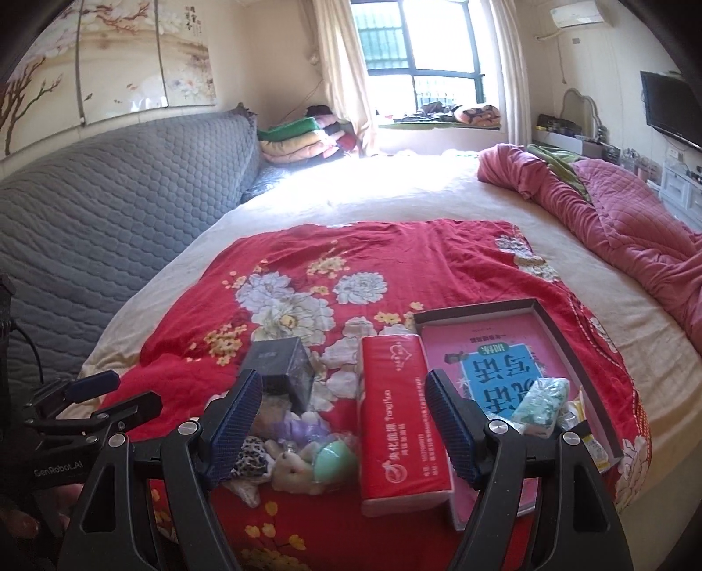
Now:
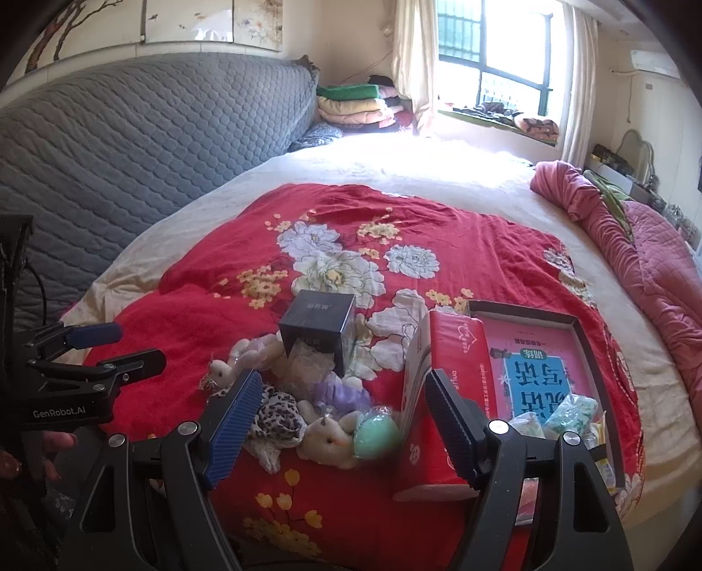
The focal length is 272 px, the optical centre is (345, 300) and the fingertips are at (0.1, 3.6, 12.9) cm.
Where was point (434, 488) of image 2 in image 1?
[378, 501]
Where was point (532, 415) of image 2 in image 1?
[494, 412]
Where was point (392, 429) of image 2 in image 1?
[345, 453]
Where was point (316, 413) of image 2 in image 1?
[281, 449]
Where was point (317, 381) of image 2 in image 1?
[276, 420]
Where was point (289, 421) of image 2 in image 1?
[255, 460]
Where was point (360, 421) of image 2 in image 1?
[317, 450]
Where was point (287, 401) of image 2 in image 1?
[253, 443]
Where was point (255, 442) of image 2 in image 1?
[233, 482]
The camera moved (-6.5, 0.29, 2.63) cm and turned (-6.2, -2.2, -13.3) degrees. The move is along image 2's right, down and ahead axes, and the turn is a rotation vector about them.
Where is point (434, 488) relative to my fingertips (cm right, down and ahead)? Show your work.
In image 1: (378, 501)
Lens distortion: too large to triangulate
Depth by eye ≈ 15.1 cm
Right of the camera ≈ 6.3 cm
Down from the camera ≈ 13.2 cm
Offset = (right, down, depth) - fingertips = (6.3, 13.2, 15.1) - (0.1, 3.6, 12.9) = (6.2, 9.6, 2.2) cm
Between the fingers? no
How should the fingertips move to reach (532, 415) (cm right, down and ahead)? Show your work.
In image 1: (494, 412)
Lens distortion: too large to triangulate
Depth by eye ≈ 23.2 cm
Right of the camera ≈ 21.1 cm
Down from the camera ≈ 12.9 cm
Offset = (right, down, depth) - fingertips = (21.1, 12.9, 23.2) - (0.1, 3.6, 12.9) = (21.0, 9.3, 10.3) cm
Between the fingers? no
